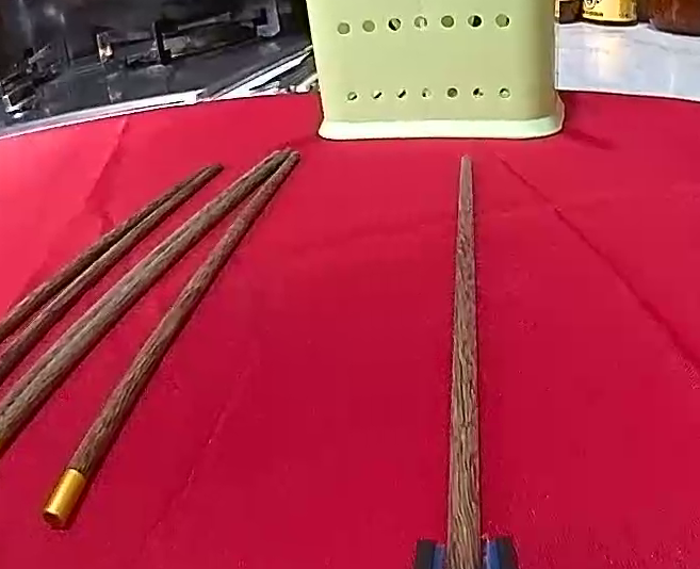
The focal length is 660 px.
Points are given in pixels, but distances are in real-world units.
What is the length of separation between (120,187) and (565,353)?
0.293 meters

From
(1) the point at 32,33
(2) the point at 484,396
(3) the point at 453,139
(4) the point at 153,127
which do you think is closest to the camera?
(2) the point at 484,396

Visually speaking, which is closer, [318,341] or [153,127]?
[318,341]

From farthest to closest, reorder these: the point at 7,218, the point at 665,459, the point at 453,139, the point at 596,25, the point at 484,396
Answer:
the point at 596,25 > the point at 7,218 > the point at 453,139 > the point at 484,396 > the point at 665,459

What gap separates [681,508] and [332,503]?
0.267 ft

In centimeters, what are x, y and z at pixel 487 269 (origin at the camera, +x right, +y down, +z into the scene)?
(4.8, -0.6, 22.9)

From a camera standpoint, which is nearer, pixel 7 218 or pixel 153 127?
pixel 7 218

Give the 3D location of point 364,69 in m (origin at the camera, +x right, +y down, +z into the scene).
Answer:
(0.005, -0.121, 0.357)

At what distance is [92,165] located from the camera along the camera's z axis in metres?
0.438

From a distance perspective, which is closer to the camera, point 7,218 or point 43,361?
point 43,361

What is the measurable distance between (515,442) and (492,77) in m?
0.239

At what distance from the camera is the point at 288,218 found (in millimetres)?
291

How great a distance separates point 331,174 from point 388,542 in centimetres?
22.8

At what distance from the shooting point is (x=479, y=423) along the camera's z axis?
16.3cm

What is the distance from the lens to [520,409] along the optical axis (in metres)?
0.165

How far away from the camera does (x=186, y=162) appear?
0.391 metres

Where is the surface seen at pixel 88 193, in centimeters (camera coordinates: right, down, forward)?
(-16.2, -6.1, 38.4)

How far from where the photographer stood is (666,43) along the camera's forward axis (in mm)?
614

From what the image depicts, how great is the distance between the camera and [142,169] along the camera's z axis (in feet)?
1.305

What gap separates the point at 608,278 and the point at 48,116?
2.039ft

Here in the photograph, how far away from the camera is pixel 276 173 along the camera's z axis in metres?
0.334

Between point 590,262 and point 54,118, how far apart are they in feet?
1.928

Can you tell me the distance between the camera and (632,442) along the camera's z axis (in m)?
0.148
